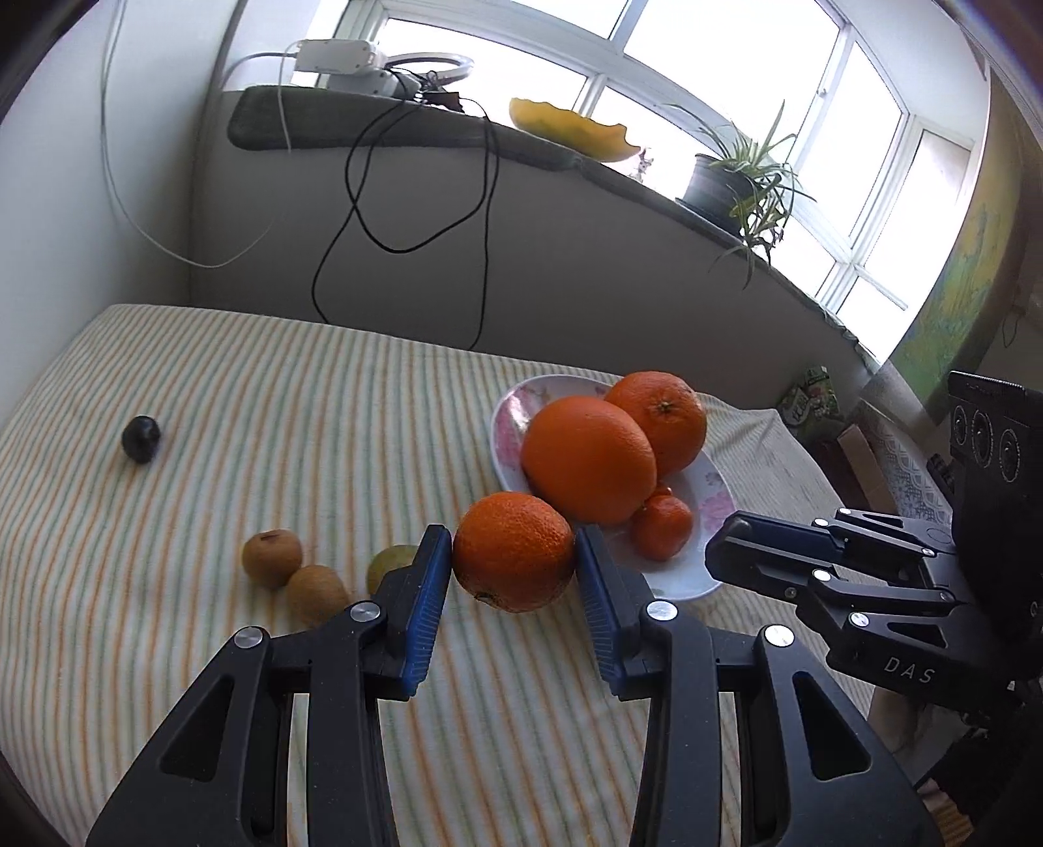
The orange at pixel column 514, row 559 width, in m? 0.036 m
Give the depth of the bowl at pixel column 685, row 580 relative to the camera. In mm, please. 194 mm
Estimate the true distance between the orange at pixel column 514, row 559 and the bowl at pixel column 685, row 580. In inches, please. 5.4 in
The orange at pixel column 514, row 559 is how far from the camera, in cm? 10.4 cm
